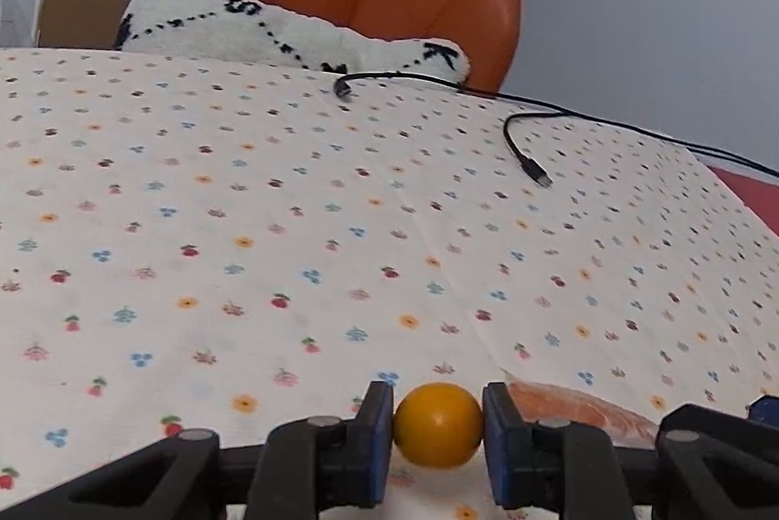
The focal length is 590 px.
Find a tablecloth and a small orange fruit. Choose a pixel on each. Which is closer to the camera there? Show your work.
Tablecloth: at (132, 244), depth ≈ 21.5 cm
Small orange fruit: at (437, 423), depth ≈ 13.4 cm
Compare the depths: 13.4 < 21.5
Answer: small orange fruit
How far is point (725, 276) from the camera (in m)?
0.382
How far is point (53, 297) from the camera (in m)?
0.179
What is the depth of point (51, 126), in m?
0.259
